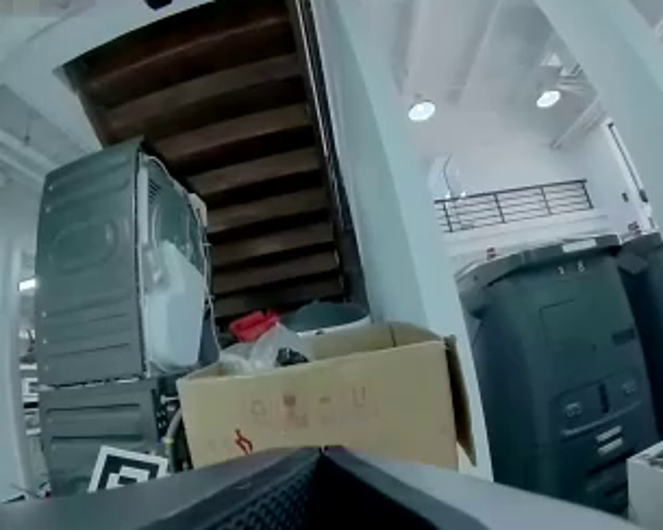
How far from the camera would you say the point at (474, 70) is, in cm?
Close to 530.6 centimeters.
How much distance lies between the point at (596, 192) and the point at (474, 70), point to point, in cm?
Roughly 360.6 centimeters in a straight line.
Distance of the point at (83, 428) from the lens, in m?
Somewhere near 0.822 meters.
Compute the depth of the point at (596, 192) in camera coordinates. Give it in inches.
The camera is 228.4 inches from the point at (596, 192).
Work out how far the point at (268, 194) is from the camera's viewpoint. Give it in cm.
Roughly 216.9 centimeters.
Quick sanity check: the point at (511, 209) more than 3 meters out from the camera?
yes
